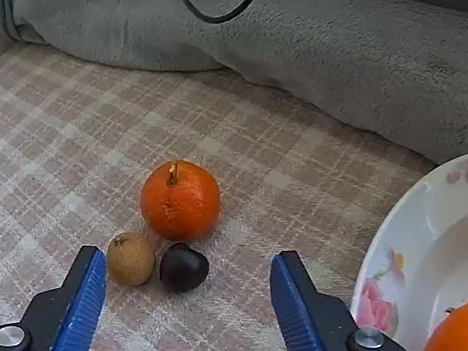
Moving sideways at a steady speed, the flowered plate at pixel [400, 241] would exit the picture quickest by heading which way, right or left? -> right
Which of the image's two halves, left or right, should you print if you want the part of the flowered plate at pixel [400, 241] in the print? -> right
